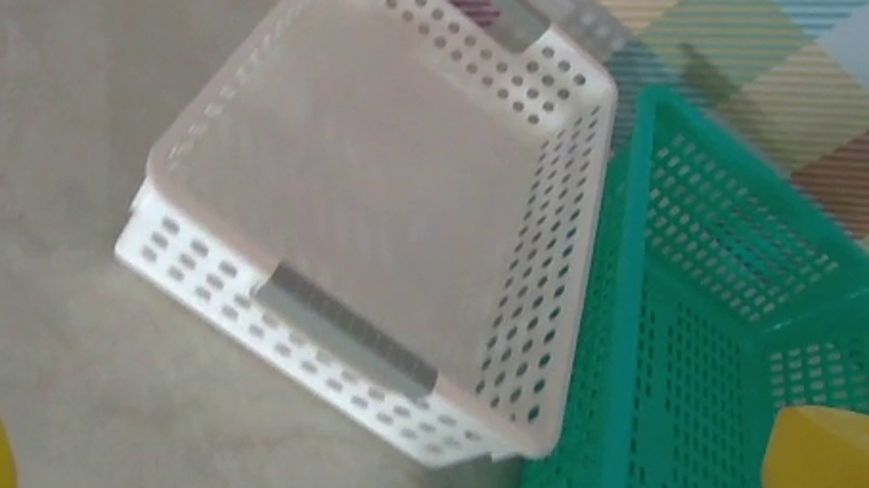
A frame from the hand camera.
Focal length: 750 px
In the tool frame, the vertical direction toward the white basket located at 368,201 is down.
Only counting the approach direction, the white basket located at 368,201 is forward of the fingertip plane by 12.6 inches.
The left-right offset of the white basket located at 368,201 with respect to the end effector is 0.3 inches left.
